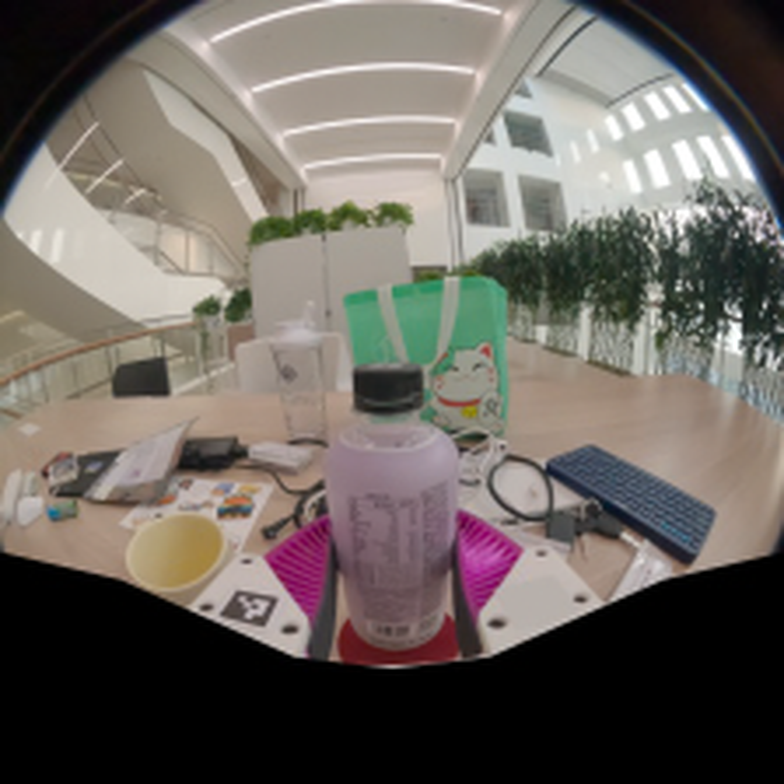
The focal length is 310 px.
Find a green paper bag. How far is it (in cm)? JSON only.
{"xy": [435, 351], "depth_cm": 44.3}
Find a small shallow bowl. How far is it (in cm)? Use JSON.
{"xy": [176, 547], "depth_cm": 17.7}
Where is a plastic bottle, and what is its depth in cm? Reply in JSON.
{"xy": [393, 519], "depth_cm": 9.5}
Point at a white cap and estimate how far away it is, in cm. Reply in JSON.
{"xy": [299, 334], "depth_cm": 47.2}
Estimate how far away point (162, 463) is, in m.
0.365
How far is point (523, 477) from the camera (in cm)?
36.4
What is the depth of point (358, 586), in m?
0.106
